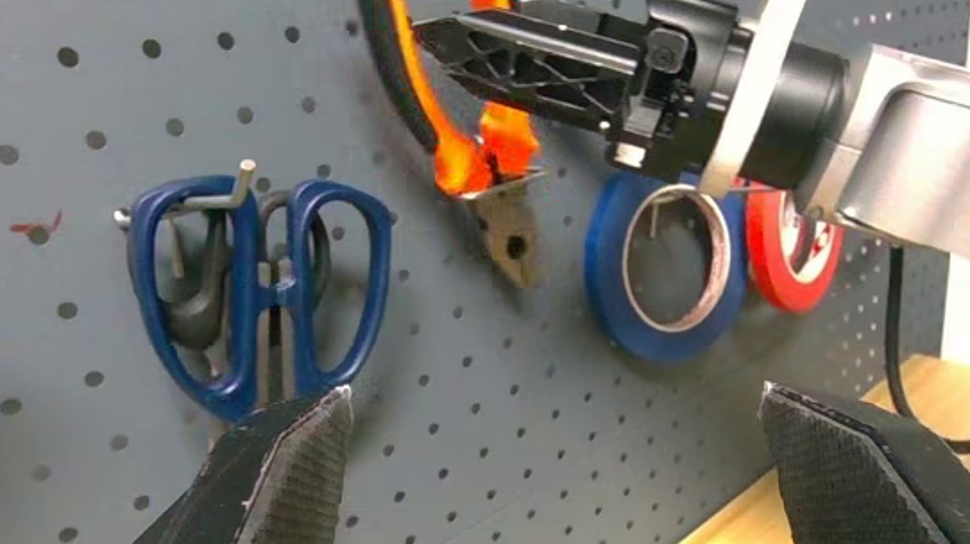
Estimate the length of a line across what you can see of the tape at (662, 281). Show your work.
Real span ≈ 9.7 cm
Endpoints: (648, 360), (680, 184)
Apparent span = √((680 − 648)² + (360 − 184)²) = 179 px
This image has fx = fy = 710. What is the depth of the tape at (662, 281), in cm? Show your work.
Depth = focal length × real span ÷ apparent span = 710 × 9.7 ÷ 179 = 38.5 cm
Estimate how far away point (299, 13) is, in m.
0.252
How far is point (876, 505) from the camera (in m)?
0.075
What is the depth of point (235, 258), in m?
0.218
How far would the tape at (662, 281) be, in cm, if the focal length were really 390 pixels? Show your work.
Depth = focal length × real span ÷ apparent span = 390 × 9.7 ÷ 179 = 21.1 cm
